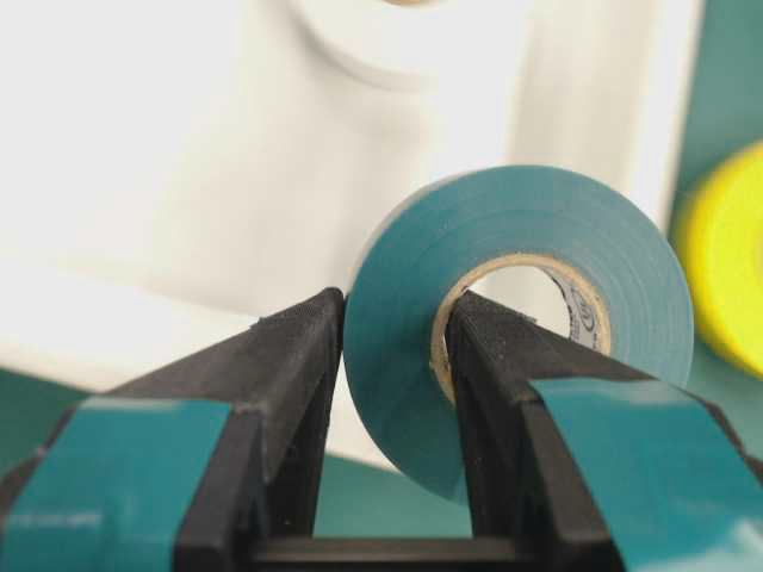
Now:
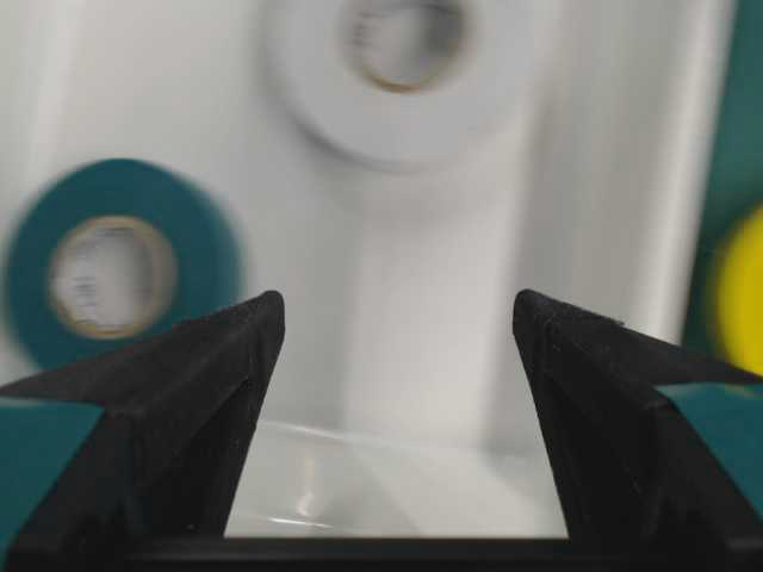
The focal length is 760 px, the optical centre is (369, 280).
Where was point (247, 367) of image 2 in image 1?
on the gripper
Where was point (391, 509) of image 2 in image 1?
hidden
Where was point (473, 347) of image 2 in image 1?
hidden
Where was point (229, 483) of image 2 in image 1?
on the gripper
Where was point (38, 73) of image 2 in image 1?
out of view
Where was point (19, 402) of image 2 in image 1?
on the gripper
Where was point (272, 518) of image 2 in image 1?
hidden
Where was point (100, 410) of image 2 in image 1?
on the gripper
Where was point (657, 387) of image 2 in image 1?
on the gripper
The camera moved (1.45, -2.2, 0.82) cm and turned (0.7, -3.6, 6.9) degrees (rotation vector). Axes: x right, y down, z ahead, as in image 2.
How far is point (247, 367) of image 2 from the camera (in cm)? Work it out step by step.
Match in image 1: it moves with the camera, so can't triangulate
Estimated depth: about 14.0 cm
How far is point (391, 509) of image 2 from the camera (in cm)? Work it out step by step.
Match in image 1: hidden, so can't triangulate
Estimated depth: about 22.4 cm
